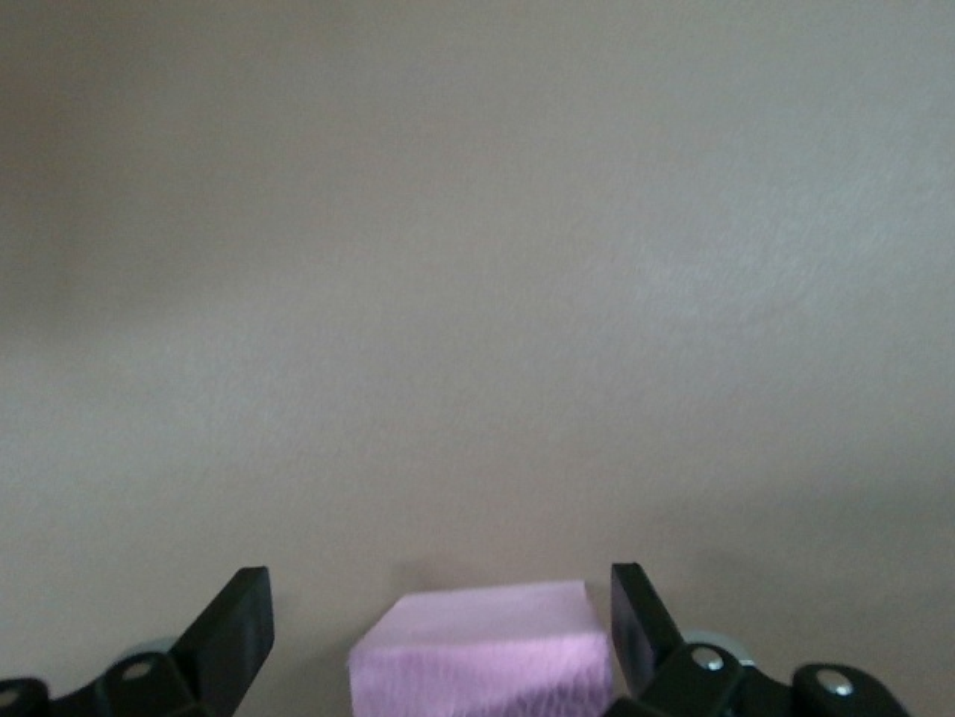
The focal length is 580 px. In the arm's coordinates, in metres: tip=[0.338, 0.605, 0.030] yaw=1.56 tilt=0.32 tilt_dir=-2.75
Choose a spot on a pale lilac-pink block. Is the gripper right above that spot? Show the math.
Pale lilac-pink block: at (515, 650)
Spot straight below the gripper: (461, 552)
Error right in the image ≈ 0.022 m
Error up in the image ≈ -0.012 m
Image right, in the arm's axes = (cos(yaw), sin(yaw)) = (cos(1.56), sin(1.56)) = (0.011, 1.000)
Image up, in the arm's axes = (-sin(yaw), cos(yaw)) = (-1.000, 0.011)
Move = error right × image right + error up × image up = 0.022 × (0.011, 1.000) + (-0.012) × (-1.000, 0.011) = (0.012, 0.022) m
New position = tip + move = (0.338, 0.605) + (0.012, 0.022) = (0.350, 0.627) m
Length of the move = √(0.012² + 0.022²) = 0.025 m
Lined up (within 0.02 m)? 0.025 ≥ 0.02, so no
